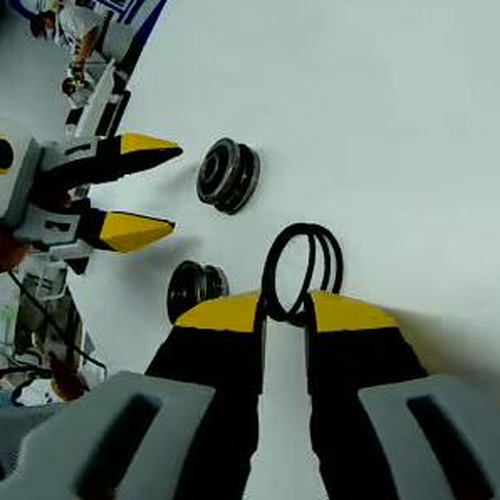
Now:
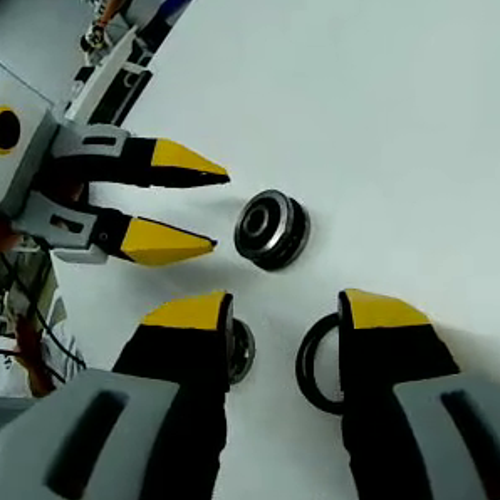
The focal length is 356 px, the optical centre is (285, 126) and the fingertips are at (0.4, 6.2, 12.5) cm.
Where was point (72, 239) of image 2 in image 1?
[63, 236]
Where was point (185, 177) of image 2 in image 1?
[148, 158]
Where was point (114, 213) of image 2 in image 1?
[94, 211]
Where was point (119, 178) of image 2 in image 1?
[97, 178]
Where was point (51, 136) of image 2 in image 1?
[38, 157]
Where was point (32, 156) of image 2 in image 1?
[26, 173]
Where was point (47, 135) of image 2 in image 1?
[35, 156]
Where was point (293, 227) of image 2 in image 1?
[240, 165]
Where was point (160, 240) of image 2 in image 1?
[131, 227]
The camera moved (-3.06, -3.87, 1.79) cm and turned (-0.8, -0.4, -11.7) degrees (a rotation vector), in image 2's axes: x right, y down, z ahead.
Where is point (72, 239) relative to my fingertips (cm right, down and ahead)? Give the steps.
Match in image 1: (63, 236)
Lens distortion: too large to triangulate
Estimated depth ~ 17.2 cm
Right of the camera ~ -12.3 cm
Down from the camera ~ 6.5 cm
Offset = (right, down, depth) - fingertips = (-12.3, 6.5, 17.2) - (0.4, 6.2, 12.5) = (-12.7, 0.3, 4.7) cm
Between the fingers? no
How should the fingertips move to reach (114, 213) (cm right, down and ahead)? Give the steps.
Match in image 1: (94, 211)
Lens distortion: too large to triangulate
Estimated depth ~ 18.2 cm
Right of the camera ~ -9.7 cm
Down from the camera ~ 5.0 cm
Offset = (right, down, depth) - fingertips = (-9.7, 5.0, 18.2) - (0.4, 6.2, 12.5) = (-10.1, -1.2, 5.7) cm
Between the fingers? no
